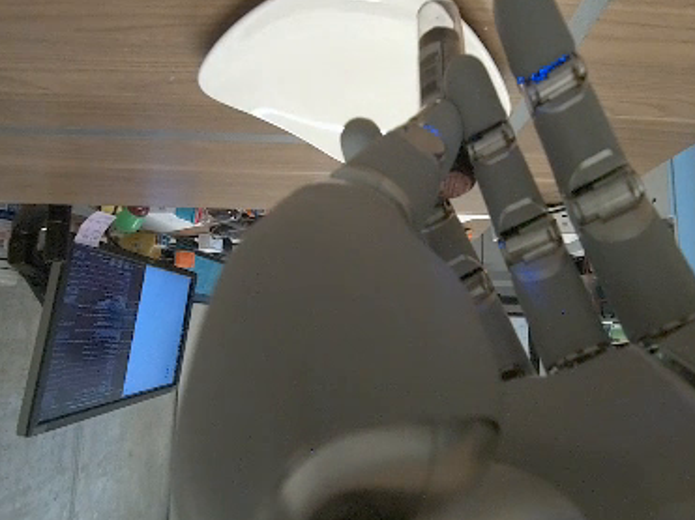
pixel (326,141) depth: 44 cm
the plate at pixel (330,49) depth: 31 cm
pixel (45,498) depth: 154 cm
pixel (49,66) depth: 39 cm
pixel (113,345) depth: 112 cm
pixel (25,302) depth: 147 cm
